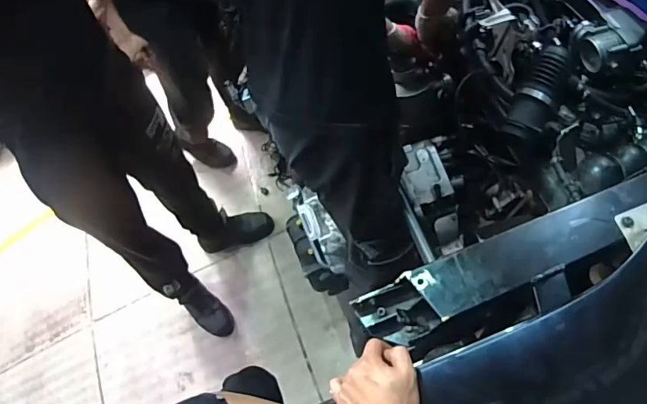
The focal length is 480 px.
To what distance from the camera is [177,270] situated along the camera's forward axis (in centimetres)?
146.0

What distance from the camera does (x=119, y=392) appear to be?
1.52 metres

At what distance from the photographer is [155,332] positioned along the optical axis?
5.318ft

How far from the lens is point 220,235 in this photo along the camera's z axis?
1.64m

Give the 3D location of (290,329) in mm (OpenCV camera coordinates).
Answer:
(-109, 394, 1476)

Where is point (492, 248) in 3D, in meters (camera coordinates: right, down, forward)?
(0.222, 0.060, 0.605)

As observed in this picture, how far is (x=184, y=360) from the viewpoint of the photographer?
1.52 metres

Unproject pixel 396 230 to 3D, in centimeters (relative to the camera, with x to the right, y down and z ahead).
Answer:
(13.1, 5.0, 85.9)

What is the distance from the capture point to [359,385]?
1.689 ft

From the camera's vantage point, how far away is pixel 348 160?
73.5 centimetres

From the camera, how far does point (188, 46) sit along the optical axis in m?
1.38

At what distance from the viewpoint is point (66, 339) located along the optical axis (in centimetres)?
169.8
